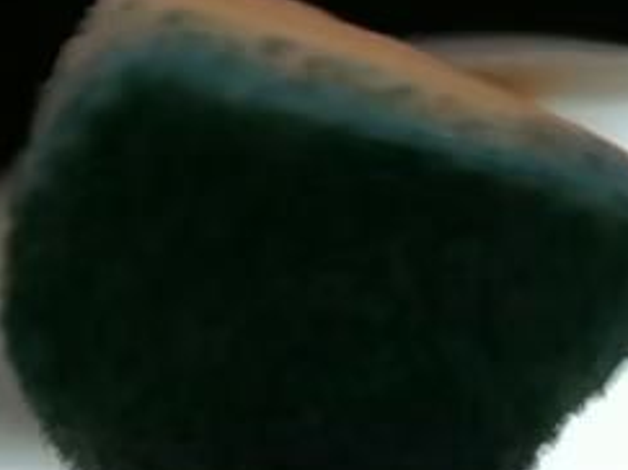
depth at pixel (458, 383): 6.6 cm.
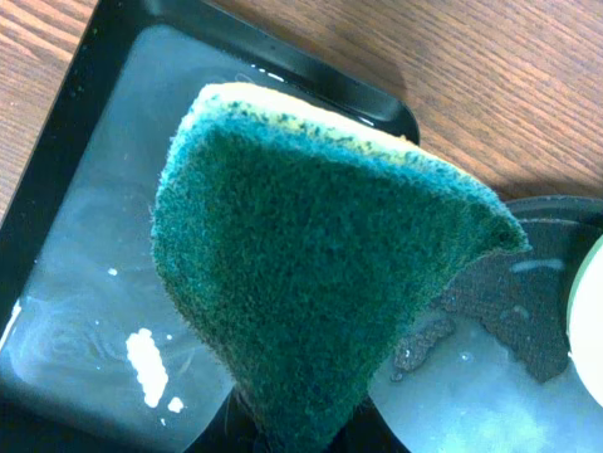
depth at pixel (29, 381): 25.0 cm.
